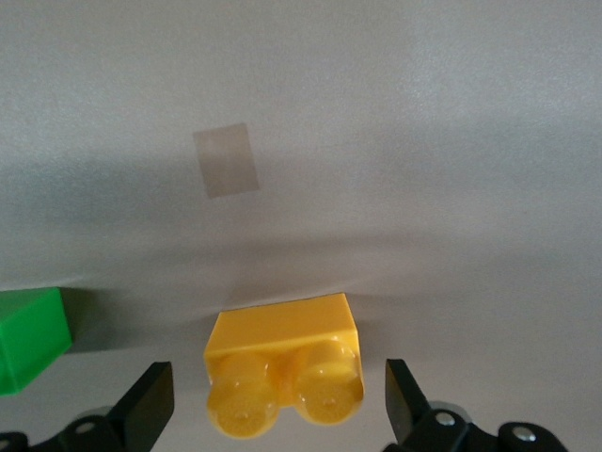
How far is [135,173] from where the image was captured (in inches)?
6.47

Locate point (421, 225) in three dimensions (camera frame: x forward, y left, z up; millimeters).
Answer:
(176, -57, 2)

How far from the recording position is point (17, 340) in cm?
14.5

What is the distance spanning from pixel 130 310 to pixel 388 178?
14.1 cm

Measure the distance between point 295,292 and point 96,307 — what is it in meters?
0.10

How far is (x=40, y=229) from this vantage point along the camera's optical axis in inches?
6.61

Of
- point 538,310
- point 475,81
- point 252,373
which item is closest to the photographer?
point 252,373

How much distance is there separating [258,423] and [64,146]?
14.3 centimetres

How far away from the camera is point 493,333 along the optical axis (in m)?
0.19

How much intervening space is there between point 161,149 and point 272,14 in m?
0.07

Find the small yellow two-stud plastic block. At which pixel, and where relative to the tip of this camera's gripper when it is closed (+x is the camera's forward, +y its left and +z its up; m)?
(285, 365), offset (-0.014, -0.003, 0.006)

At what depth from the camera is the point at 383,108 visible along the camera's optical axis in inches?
6.42

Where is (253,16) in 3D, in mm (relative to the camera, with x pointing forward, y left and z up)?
(152, 21, 90)

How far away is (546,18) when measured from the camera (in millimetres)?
158

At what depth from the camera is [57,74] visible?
6.04 inches

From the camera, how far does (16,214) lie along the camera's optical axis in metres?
0.17

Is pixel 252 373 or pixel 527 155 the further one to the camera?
pixel 527 155

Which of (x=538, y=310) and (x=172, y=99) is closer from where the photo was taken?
(x=172, y=99)
